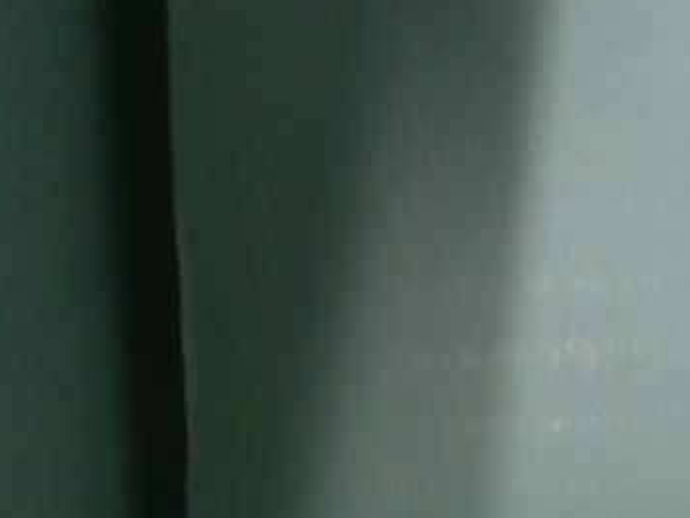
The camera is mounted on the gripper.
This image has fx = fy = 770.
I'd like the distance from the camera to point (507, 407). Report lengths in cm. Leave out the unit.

5.1

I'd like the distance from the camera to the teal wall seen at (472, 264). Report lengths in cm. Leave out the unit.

4.9

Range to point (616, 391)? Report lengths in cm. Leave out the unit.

5.1

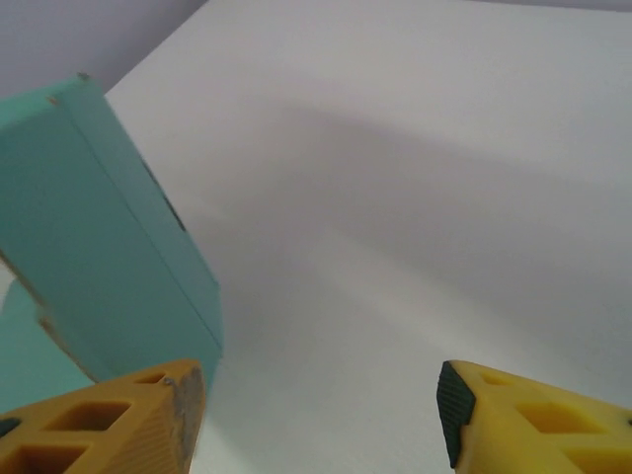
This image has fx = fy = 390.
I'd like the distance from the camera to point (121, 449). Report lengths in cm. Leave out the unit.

5.9

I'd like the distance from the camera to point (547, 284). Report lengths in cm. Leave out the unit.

27.7

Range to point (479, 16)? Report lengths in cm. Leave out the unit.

45.4

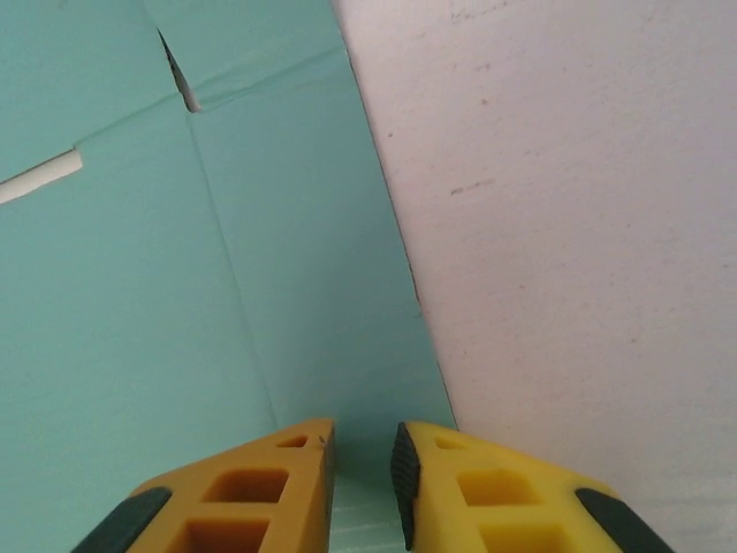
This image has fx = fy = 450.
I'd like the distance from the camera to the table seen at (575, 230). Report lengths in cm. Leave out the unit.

8.1

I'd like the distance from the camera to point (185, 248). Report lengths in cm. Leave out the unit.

10.2

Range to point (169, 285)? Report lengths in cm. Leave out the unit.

10.4

